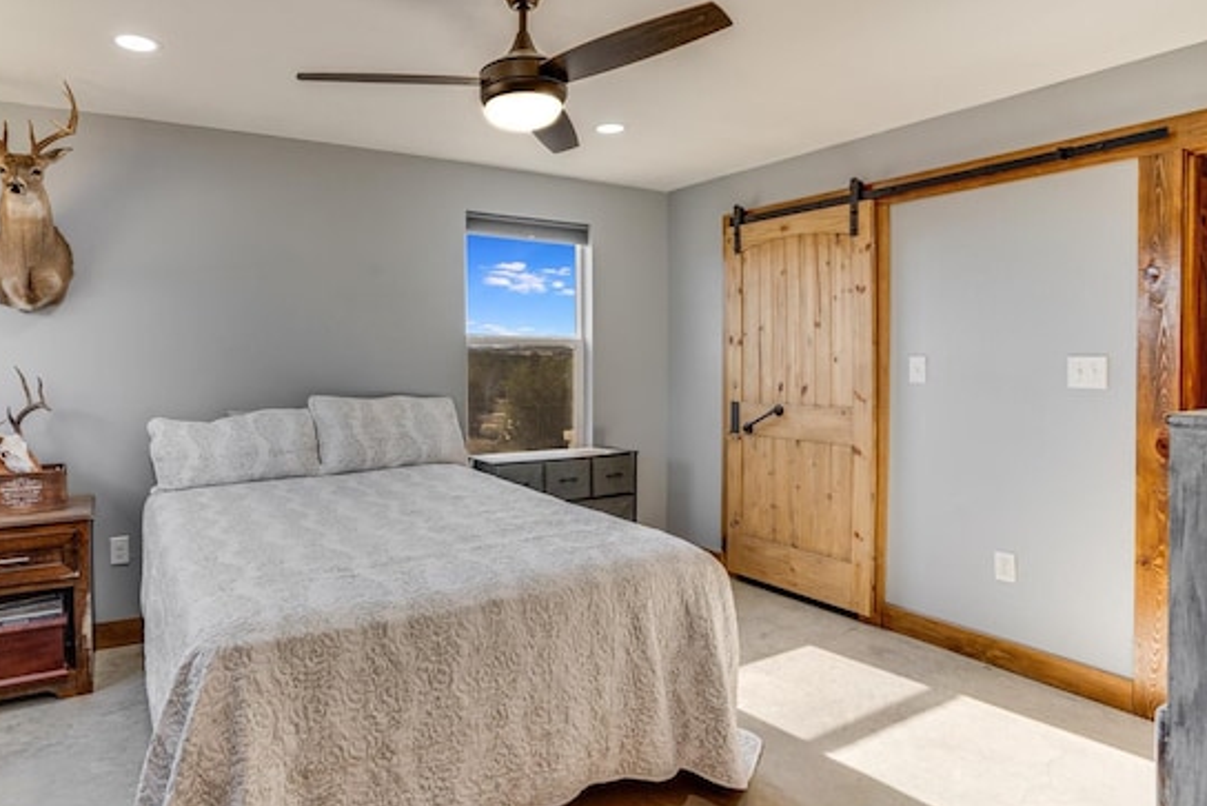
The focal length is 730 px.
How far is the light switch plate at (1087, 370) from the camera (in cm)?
289.1
